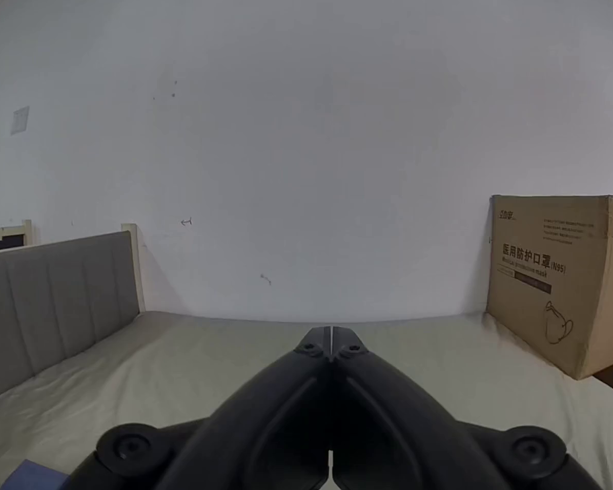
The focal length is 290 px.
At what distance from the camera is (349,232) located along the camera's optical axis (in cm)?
109.7

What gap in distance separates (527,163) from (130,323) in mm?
1797

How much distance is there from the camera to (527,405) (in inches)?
19.15

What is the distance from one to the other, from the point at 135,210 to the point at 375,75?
1166 millimetres

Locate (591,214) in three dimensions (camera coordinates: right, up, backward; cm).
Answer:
(70.6, 4.6, -48.9)

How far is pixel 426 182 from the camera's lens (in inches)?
41.05

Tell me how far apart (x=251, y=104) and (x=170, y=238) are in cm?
64.8

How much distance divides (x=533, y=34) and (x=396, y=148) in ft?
3.283

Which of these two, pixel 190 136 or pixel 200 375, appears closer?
pixel 200 375

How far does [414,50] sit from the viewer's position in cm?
95.4

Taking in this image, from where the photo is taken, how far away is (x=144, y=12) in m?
0.996

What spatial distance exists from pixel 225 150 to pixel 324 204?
44.6 cm

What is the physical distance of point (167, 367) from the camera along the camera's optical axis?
761 mm

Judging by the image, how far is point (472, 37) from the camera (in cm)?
90.8

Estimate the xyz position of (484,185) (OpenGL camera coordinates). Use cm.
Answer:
(72.5, 22.9, -102.2)

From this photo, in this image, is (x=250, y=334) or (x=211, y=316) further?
(x=211, y=316)

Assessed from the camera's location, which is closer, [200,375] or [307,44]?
[200,375]

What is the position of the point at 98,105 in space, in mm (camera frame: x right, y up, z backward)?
(-1043, 631, -1088)

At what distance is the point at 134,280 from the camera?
3.722 ft

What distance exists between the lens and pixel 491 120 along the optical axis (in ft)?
3.183

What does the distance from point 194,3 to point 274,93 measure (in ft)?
2.196
